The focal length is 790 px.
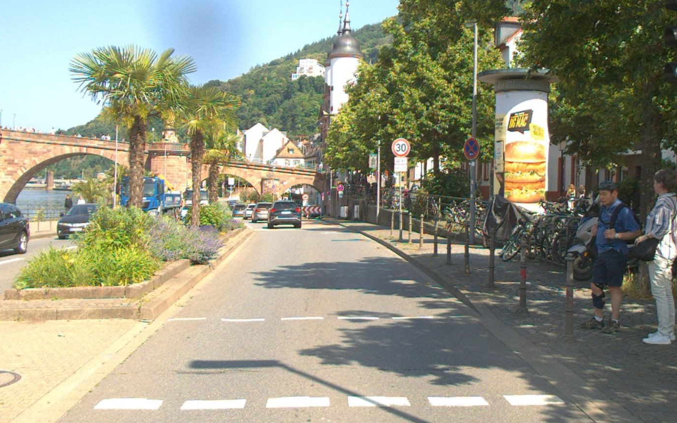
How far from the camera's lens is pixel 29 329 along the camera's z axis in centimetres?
921

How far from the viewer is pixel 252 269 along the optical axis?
16431 mm

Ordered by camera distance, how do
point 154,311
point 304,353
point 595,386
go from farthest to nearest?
point 154,311 → point 304,353 → point 595,386

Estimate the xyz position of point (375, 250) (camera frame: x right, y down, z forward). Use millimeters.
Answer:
(1030, 1029, 21952)

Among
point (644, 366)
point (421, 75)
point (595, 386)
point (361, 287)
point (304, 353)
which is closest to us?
point (595, 386)

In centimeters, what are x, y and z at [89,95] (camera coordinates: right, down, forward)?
(-485, -215, 1543)

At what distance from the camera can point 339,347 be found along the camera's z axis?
8008 mm

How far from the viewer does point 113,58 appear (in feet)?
49.1

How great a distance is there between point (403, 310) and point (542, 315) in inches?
71.0

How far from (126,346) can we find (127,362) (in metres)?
0.84

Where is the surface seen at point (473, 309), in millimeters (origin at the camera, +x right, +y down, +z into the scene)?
(1822, 1257, 10706)

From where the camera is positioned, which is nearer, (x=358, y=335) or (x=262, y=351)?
(x=262, y=351)

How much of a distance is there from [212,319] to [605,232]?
15.5 ft

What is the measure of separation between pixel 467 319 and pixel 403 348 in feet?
6.43

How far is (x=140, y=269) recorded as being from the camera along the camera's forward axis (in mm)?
11345

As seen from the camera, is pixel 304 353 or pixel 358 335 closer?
pixel 304 353

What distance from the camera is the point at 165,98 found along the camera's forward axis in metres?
15.3

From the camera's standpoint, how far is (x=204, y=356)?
7671 mm

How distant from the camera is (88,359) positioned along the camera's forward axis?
750 cm

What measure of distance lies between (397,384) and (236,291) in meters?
6.51

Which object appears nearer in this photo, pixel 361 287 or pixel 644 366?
pixel 644 366

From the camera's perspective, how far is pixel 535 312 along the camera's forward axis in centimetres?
1007

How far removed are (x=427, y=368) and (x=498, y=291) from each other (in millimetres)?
4921
